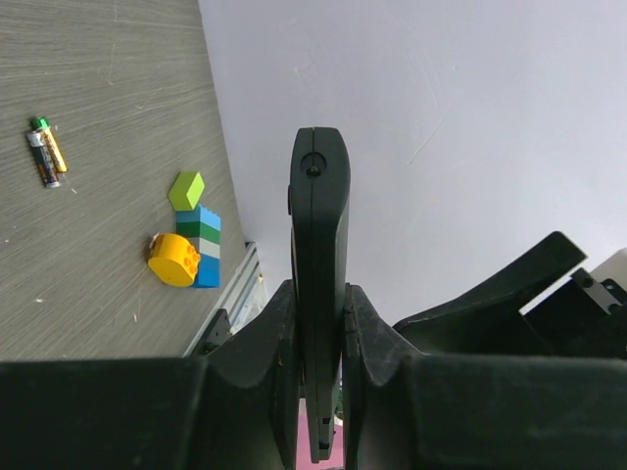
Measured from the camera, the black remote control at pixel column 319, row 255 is 9.5 centimetres away.
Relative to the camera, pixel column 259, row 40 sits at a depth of 67.3 centimetres.
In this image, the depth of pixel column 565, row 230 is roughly 75.3 centimetres.
